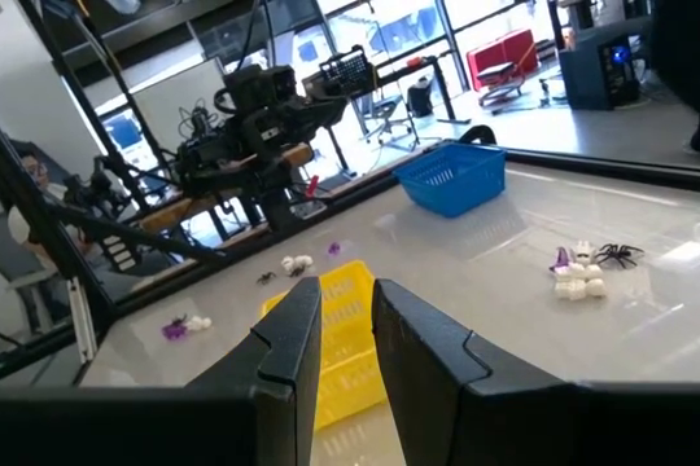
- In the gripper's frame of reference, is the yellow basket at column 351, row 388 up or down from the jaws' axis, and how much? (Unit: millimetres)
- Measured in the wrist cam image, the yellow basket's vertical distance from the end effector's aim line is 156 mm down.
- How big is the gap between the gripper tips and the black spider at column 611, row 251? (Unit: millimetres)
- Right now, the black spider at column 611, row 251 is 350 mm from the gripper tips.
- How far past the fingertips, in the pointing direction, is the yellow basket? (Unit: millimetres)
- The gripper's remaining advance to be level with the yellow basket is 146 mm.
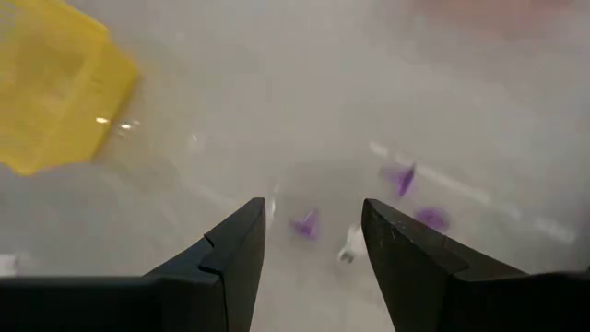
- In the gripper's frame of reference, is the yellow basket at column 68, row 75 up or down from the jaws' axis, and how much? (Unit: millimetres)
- Measured in the wrist cam image, the yellow basket's vertical distance from the end effector's aim line is 37 mm up.
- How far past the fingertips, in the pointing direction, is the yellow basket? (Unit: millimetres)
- The gripper's remaining advance to be level with the yellow basket is 174 mm.
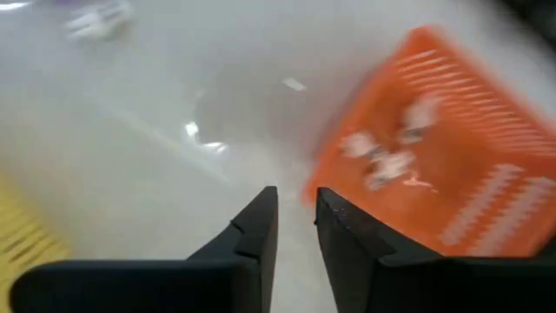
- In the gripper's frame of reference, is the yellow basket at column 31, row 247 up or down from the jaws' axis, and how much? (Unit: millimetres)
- Measured in the wrist cam image, the yellow basket's vertical distance from the end effector's aim line is 69 mm down.
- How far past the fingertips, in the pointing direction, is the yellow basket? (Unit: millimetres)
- The gripper's remaining advance to be level with the yellow basket is 58 mm.
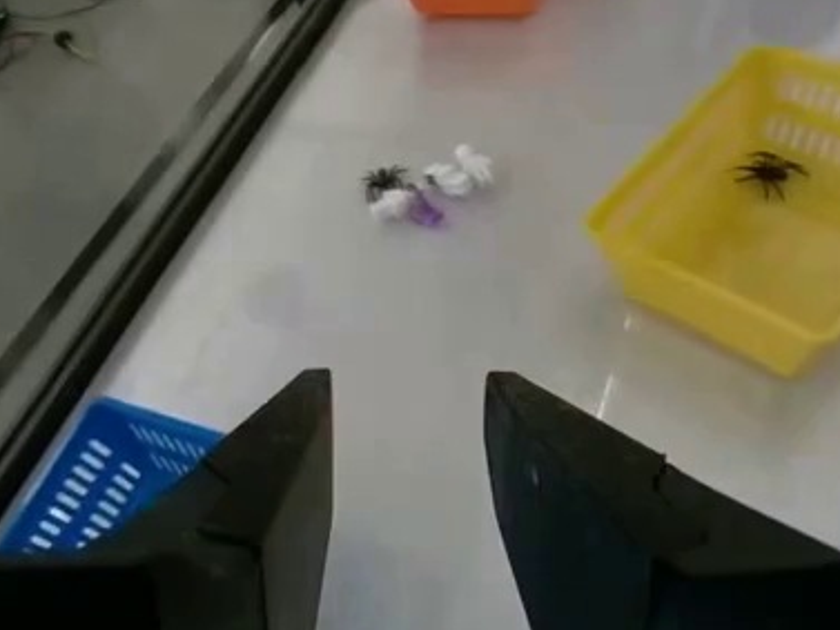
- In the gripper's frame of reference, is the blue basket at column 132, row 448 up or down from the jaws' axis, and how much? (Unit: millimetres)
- Measured in the wrist cam image, the blue basket at column 132, row 448's vertical distance from the end effector's aim line is 152 mm down.
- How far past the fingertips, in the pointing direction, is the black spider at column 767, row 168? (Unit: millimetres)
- The gripper's remaining advance to be level with the black spider at column 767, row 168 is 282 mm.
